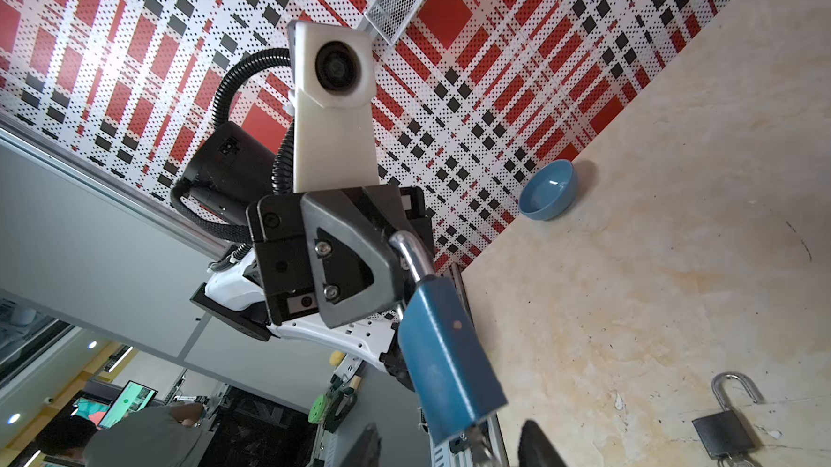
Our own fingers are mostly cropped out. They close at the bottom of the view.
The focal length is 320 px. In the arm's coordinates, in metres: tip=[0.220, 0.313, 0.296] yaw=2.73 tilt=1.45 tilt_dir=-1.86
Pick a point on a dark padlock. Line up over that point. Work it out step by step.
Dark padlock: at (725, 437)
Going straight down, the gripper lands: below the image
Offset right in the image ≈ 0.048 m
Offset up in the image ≈ 0.078 m
Image right, in the arm's axes = (cos(yaw), sin(yaw)) = (cos(2.73), sin(2.73)) = (-0.916, 0.400)
Image up, in the arm's axes = (-sin(yaw), cos(yaw)) = (-0.400, -0.916)
Move = offset right × image right + offset up × image up = 0.048 × (-0.916, 0.400) + 0.078 × (-0.400, -0.916) = (-0.075, -0.052) m
Goal = tip + move = (0.220, 0.313) + (-0.075, -0.052) = (0.145, 0.261) m
Distance to move = √((-0.075)² + (-0.052)²) = 0.091 m
Already lined up (within 0.02 m)? 0.091 ≥ 0.02, so no
